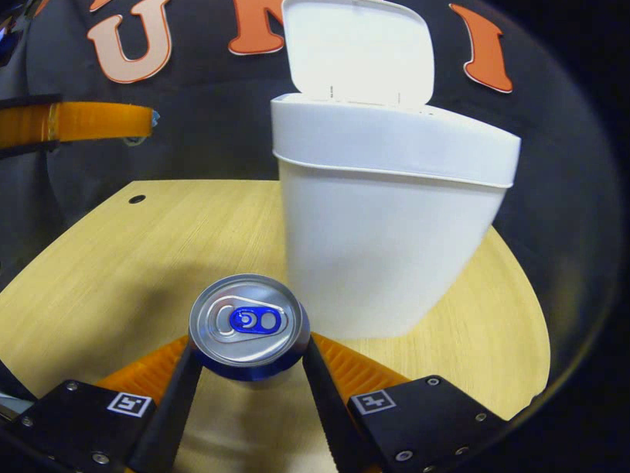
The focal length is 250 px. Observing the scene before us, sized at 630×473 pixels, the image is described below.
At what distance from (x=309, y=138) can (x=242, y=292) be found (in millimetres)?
98

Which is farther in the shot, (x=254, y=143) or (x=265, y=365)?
(x=254, y=143)

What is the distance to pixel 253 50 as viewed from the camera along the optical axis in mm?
368

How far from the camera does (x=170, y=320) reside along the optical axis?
0.271 metres

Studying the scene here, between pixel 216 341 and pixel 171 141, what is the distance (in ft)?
2.182

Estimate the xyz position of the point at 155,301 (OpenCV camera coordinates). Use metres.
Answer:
(-0.222, 0.110, 0.290)

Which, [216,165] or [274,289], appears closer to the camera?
[274,289]

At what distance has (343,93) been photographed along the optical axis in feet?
0.973

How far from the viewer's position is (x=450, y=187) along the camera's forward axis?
5.62 inches

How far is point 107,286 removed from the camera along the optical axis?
28.8 centimetres

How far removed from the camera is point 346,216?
0.157 m

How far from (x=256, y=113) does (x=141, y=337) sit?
1.813 ft

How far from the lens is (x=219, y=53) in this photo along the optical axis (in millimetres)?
367

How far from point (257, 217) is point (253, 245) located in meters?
0.091

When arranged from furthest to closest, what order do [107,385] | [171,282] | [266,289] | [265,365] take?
1. [171,282]
2. [266,289]
3. [265,365]
4. [107,385]

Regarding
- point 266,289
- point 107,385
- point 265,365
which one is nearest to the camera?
point 107,385

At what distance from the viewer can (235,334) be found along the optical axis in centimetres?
10.7

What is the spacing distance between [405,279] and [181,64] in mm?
638

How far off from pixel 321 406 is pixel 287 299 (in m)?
0.065

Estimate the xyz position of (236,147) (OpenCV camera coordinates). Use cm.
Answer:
(-18.7, -25.8, 56.8)

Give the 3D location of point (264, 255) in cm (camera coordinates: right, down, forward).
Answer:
(-8.3, 3.5, 40.4)

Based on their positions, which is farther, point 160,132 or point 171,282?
point 160,132

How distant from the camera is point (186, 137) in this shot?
0.544 meters
